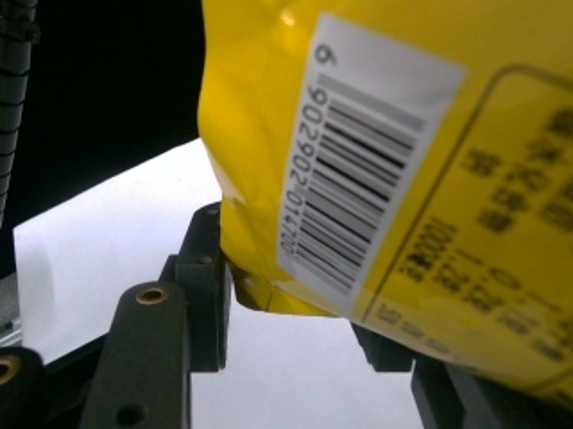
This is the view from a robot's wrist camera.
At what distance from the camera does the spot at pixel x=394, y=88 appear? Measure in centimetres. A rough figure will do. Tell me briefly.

Approximately 4 cm.

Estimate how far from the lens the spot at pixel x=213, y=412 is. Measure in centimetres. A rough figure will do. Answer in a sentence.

The depth is 21 cm.

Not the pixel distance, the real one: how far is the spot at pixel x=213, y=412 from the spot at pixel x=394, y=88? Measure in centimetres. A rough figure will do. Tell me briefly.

Approximately 21 cm.

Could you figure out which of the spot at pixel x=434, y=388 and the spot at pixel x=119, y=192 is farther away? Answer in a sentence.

The spot at pixel x=119, y=192 is more distant.

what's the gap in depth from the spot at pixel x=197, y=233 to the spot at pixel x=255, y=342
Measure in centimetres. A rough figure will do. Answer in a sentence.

Depth difference is 14 cm.

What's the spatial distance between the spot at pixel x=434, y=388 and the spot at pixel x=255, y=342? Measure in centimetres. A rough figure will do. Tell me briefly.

About 16 cm, straight-line.

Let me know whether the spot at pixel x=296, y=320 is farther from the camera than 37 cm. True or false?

false

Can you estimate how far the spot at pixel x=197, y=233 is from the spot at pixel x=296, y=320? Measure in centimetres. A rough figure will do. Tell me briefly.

Close to 16 cm.

